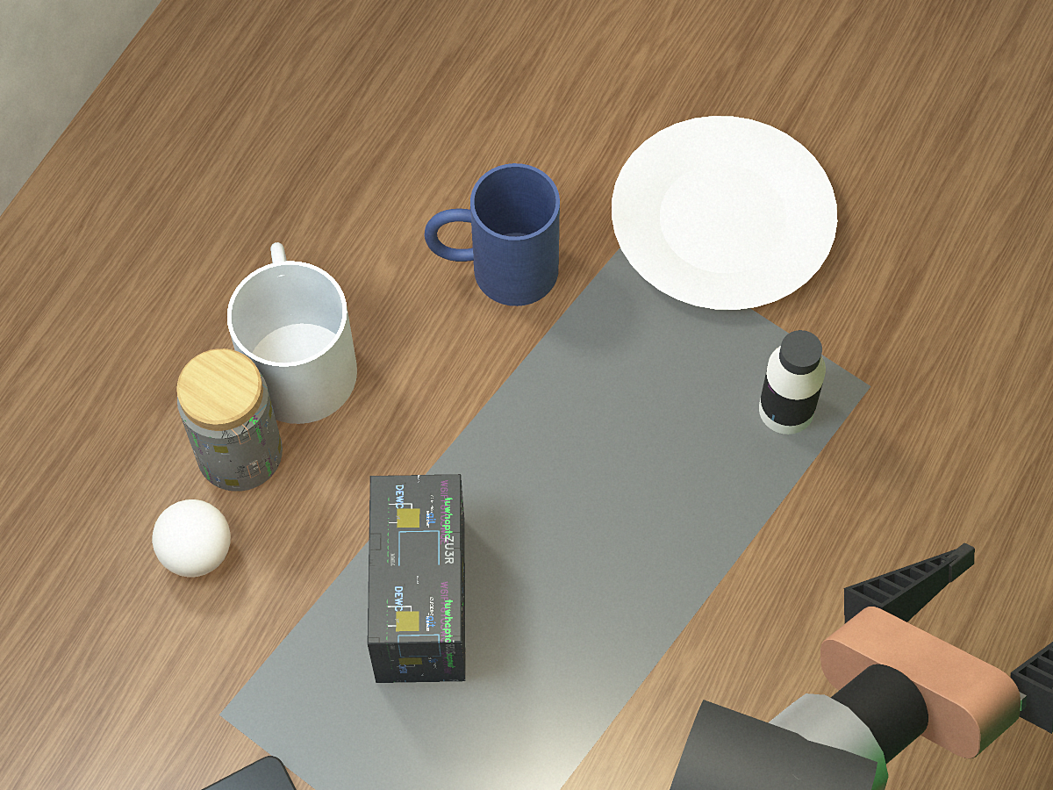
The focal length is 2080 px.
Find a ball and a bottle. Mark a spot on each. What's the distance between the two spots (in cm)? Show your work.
Ball: at (191, 538), depth: about 149.9 cm
Bottle: at (792, 384), depth: about 152.4 cm
Offset in the image plane: about 45.0 cm
Depth offset = 152.4 - 149.9 = 2.5 cm
Total distance = sqrt(offset in the image plane^2 + depth offset^2) = sqrt(45.0^2 + 2.5^2) = 45.1 cm
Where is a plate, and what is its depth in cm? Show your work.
Position in the image: (724, 212)
Edges: (612, 212), (836, 212)
Size in the image = 836 - 612 = 224 px
Real size: about 17.9 cm
Depth = focal length * real size / size in the image = 2080 * 17.9 / 224 = 166.2 cm
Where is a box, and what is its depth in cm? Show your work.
Position in the image: (417, 578)
Edges: (416, 475), (416, 681)
Size in the image = 681 - 475 = 206 px
Real size: about 14.8 cm
Depth = focal length * real size / size in the image = 2080 * 14.8 / 206 = 149.4 cm
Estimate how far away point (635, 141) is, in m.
1.710
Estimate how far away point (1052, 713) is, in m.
1.276
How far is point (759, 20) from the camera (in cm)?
176.3
